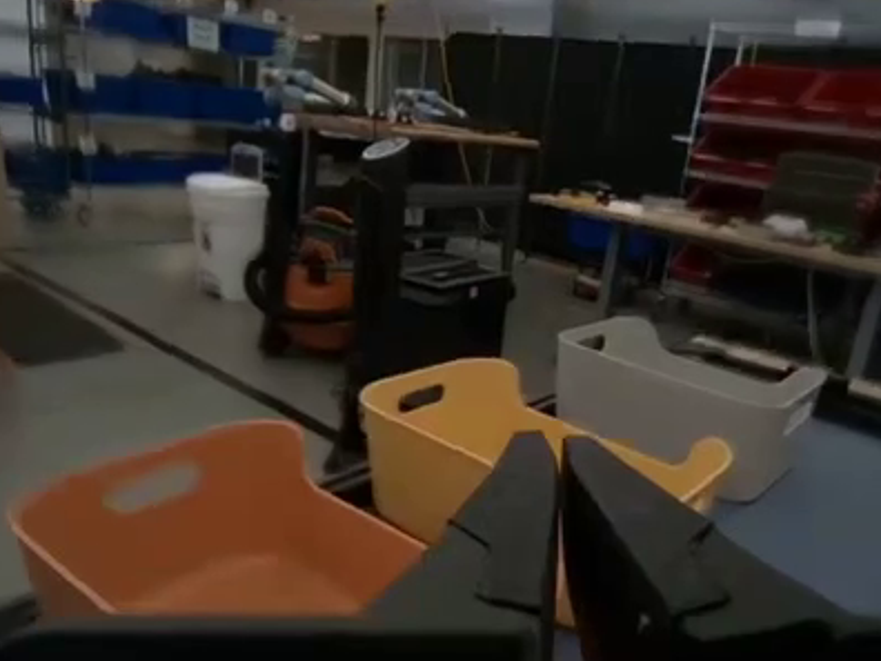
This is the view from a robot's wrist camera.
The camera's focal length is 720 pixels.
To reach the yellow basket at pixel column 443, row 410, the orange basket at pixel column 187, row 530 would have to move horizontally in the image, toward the right.
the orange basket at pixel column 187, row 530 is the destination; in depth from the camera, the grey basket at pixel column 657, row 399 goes closer
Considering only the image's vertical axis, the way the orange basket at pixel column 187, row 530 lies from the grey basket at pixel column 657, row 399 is down.
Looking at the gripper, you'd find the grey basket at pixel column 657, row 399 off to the right in this shot.
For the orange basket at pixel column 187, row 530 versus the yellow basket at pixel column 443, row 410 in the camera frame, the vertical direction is down.
